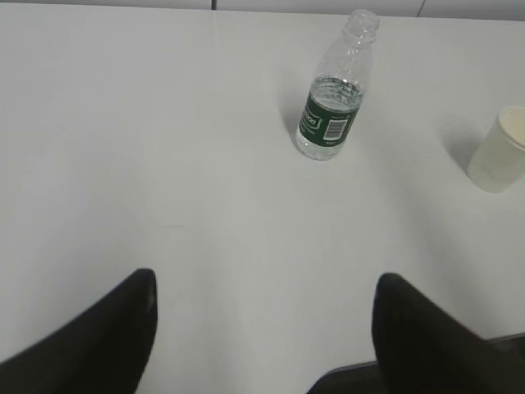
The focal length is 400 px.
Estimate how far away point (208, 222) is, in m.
0.404
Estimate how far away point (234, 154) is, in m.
0.472
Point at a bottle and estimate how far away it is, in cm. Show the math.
Pixel: (338, 89)
Endpoints: (315, 75), (364, 94)
Apparent size = √((364 - 315)² + (94 - 75)²) = 53 px
Physical size ≈ 5.5 cm
Depth = focal length × physical size / apparent size = 400 × 5.5 / 53 = 41.5 cm
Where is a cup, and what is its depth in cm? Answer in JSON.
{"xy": [496, 166], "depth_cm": 46.0}
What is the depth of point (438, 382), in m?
0.082
